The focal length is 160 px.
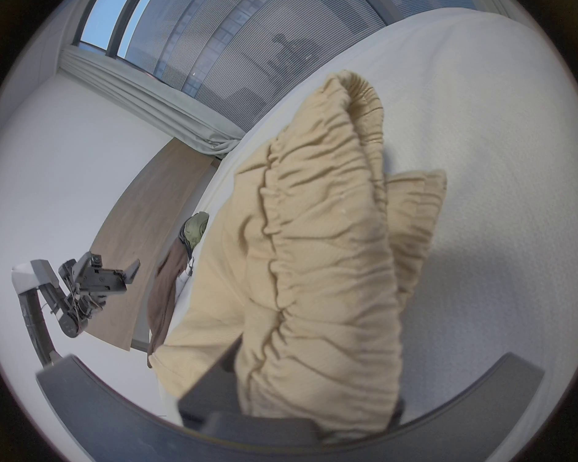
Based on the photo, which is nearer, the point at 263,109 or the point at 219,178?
the point at 219,178

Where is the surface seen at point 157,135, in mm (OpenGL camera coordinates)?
(-1052, 770, -924)

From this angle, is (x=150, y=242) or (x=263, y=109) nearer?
(x=150, y=242)

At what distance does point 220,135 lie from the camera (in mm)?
1052

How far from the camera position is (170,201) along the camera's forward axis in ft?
2.898

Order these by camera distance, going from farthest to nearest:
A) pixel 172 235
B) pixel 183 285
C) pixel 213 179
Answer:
pixel 213 179, pixel 172 235, pixel 183 285

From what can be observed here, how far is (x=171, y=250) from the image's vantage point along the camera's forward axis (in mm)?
470

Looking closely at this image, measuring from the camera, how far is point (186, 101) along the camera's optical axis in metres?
0.812

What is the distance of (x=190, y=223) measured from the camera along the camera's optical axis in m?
0.442

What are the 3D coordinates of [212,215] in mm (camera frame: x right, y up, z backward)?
(-225, 46, -438)

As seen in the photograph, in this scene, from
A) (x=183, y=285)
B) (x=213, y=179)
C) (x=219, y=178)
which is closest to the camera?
(x=183, y=285)

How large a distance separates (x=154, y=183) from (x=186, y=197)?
0.799ft

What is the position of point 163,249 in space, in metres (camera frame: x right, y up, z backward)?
(-0.734, -0.109, -0.783)

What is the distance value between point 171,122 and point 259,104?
681 mm

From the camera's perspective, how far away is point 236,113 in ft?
3.374

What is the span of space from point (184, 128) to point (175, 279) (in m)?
1.169

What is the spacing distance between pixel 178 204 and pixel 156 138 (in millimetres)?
642

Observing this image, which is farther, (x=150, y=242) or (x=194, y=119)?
(x=194, y=119)

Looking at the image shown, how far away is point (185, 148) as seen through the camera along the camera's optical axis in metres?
1.038

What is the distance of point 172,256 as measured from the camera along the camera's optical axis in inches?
16.55

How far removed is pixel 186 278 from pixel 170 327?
0.469 ft

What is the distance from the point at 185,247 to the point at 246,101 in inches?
44.37

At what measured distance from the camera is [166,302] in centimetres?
33.2
